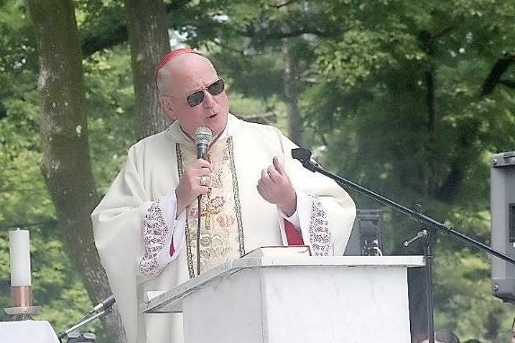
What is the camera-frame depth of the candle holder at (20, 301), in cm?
849.2
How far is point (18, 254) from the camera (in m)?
8.47
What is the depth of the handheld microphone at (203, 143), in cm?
863.3
